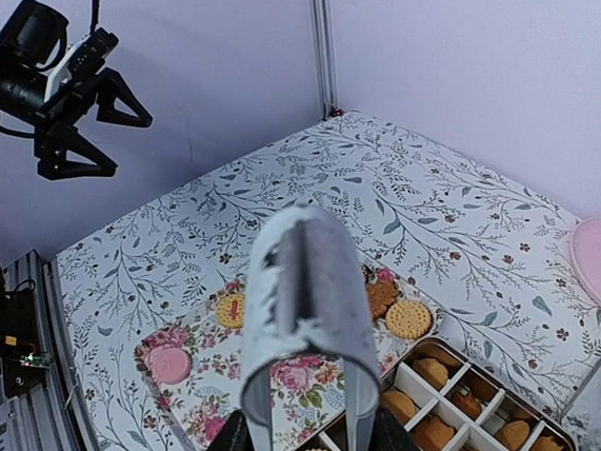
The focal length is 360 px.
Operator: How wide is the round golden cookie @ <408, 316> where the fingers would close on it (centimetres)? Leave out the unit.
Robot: 4.9
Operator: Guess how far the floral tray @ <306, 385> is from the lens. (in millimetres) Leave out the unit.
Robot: 332
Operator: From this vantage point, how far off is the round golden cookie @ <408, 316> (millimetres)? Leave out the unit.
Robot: 365
